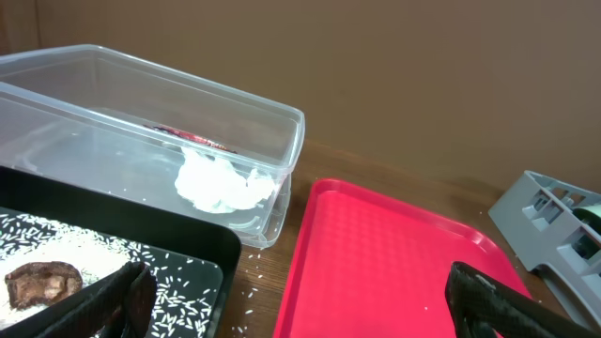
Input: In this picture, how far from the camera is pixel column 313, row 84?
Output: Maybe 576 mm.
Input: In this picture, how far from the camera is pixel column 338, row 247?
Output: Maybe 369 mm.
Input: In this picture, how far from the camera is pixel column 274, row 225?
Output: Maybe 360 mm.
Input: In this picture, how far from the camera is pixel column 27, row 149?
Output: Maybe 311 mm.
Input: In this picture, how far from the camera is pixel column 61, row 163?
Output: Maybe 305 mm.
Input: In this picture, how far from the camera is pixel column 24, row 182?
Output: Maybe 270 mm.
